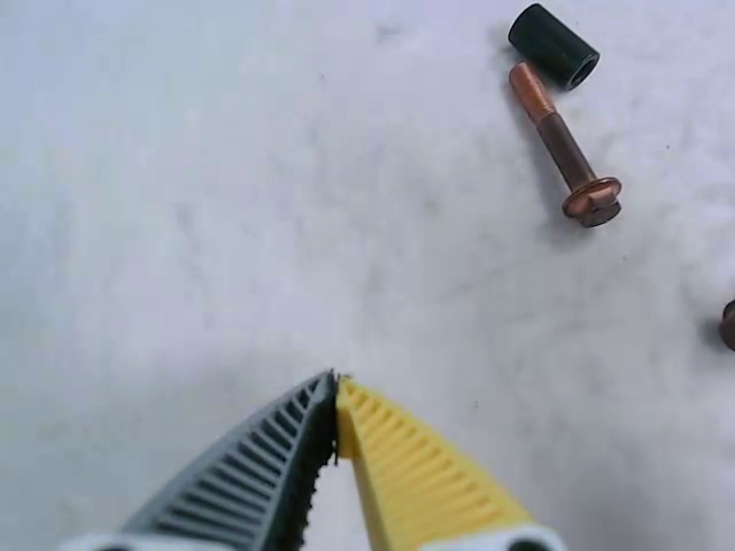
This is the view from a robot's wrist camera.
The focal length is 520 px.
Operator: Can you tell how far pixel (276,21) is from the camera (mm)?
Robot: 213 millimetres
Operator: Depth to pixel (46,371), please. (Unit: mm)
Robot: 164 millimetres
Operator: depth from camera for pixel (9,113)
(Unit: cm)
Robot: 20.0 centimetres
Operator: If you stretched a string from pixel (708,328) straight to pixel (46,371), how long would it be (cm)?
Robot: 20.8 centimetres
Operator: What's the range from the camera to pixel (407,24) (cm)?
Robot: 21.0 centimetres
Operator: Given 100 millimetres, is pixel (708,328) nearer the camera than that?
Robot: no
